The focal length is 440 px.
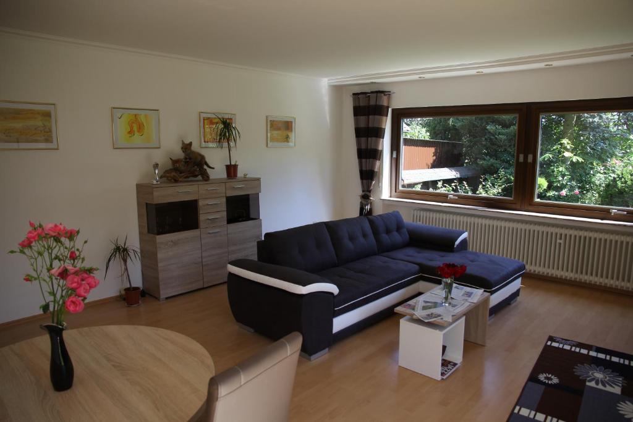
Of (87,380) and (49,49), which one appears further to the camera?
(49,49)

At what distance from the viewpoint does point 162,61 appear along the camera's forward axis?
187 inches

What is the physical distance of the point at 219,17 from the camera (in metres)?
3.30

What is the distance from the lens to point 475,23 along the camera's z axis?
3.40 metres

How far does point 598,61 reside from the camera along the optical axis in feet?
15.2

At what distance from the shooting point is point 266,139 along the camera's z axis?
5.88 metres

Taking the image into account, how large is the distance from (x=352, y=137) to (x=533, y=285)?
129 inches

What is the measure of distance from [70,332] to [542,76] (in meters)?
5.23

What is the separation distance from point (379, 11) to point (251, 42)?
1466mm

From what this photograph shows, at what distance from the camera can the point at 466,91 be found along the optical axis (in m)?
5.68

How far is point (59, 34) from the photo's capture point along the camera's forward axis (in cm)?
388

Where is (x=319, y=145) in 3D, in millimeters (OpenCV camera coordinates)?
(51, -983, 6664)

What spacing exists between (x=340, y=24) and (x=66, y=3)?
1.92m

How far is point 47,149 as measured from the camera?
4.04m

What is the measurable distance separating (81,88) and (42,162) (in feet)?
2.59

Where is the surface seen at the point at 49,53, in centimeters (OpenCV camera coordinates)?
(-239, -141, 398)

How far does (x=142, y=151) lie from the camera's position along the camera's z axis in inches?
184

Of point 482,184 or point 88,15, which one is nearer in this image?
point 88,15

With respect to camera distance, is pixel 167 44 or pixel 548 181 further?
pixel 548 181

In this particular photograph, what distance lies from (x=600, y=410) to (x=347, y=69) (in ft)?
14.3

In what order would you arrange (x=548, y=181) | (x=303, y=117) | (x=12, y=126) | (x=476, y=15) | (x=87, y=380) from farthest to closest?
1. (x=303, y=117)
2. (x=548, y=181)
3. (x=12, y=126)
4. (x=476, y=15)
5. (x=87, y=380)

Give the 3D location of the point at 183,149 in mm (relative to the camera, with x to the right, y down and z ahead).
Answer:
(-1443, -666, 4832)

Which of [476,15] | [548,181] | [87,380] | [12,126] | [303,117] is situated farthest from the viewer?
[303,117]
